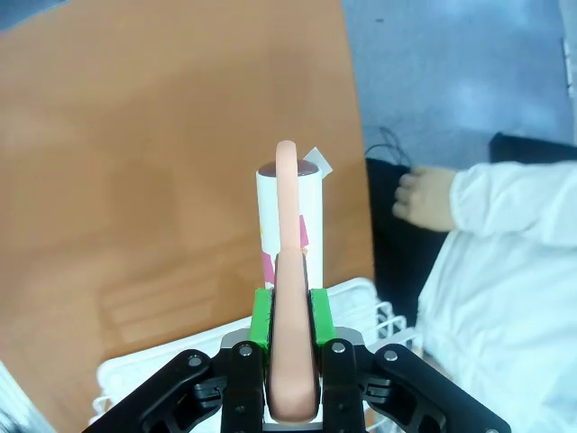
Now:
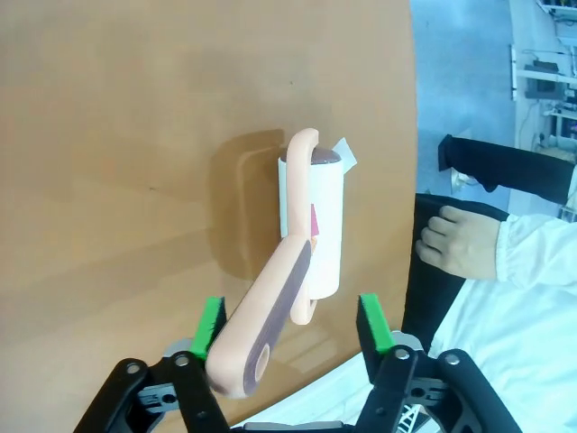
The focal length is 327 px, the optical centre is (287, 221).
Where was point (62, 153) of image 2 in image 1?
[101, 120]
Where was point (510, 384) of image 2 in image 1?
[485, 349]
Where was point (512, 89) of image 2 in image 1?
[567, 85]
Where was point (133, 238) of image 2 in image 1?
[139, 168]
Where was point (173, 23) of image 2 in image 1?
[158, 47]
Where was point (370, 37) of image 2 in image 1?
[299, 34]
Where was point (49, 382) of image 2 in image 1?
[80, 262]
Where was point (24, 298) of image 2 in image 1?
[74, 201]
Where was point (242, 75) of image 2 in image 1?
[201, 72]
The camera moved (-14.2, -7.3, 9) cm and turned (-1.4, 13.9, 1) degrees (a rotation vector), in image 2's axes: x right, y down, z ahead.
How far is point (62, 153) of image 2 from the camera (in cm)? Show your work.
In image 1: (101, 120)
Lens distortion: too large to triangulate
Estimated depth ≈ 14.9 cm
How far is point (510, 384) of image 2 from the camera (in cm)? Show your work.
In image 1: (485, 349)
Lens distortion: too large to triangulate
Estimated depth ≈ 36.0 cm
